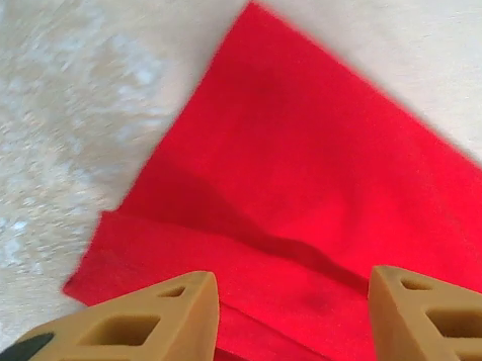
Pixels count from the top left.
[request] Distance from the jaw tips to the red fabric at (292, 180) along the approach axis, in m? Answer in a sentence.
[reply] The fingertips would draw even with the red fabric at (292, 180) after a forward move of 0.069m.
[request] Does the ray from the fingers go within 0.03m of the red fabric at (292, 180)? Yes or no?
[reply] yes
